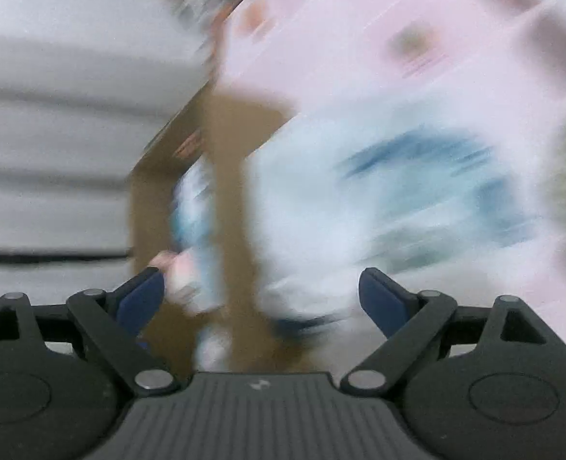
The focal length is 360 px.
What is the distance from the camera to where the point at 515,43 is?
0.674 feet

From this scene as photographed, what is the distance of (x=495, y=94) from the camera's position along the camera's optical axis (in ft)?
0.744

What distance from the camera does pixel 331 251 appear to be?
24.8cm

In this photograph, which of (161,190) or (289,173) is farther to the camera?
(161,190)

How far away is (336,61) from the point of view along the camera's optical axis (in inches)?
14.32

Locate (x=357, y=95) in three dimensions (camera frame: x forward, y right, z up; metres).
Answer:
(0.341, 0.076, 0.134)

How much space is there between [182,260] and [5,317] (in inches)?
18.26

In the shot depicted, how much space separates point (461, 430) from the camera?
0.154 feet

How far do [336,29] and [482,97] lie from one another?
0.661 feet

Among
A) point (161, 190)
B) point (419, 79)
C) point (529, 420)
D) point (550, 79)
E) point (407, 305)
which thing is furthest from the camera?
point (161, 190)

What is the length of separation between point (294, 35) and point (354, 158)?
0.869 ft

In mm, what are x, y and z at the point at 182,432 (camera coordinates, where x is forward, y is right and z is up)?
(48, -15, -31)

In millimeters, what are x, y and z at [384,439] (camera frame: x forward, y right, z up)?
(47, 16, -32)

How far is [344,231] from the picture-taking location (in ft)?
0.808

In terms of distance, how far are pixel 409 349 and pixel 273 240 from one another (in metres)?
0.213

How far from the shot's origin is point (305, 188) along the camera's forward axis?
10.50 inches

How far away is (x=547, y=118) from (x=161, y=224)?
0.569 m

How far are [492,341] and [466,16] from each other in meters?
0.284

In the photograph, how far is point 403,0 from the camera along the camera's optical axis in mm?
285

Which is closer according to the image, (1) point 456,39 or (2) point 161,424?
(2) point 161,424

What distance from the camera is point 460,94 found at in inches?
9.90

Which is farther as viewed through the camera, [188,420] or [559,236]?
[559,236]

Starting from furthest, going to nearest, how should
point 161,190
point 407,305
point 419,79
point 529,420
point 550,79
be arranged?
point 161,190 → point 419,79 → point 550,79 → point 407,305 → point 529,420
